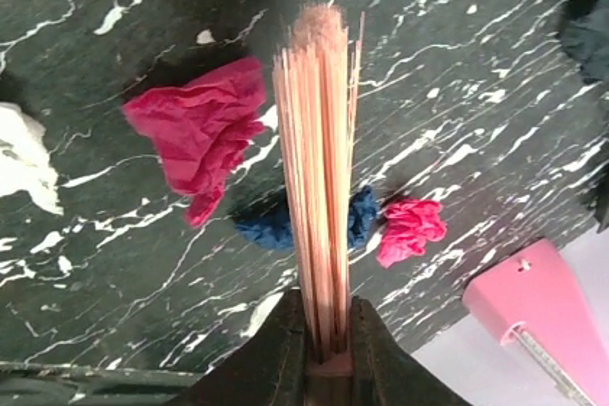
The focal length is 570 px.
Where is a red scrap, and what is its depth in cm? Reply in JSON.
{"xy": [412, 220], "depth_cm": 36.7}
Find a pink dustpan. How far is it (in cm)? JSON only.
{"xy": [528, 299], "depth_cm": 60.6}
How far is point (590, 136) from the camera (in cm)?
45.7
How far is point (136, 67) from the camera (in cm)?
18.8
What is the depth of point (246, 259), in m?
0.332
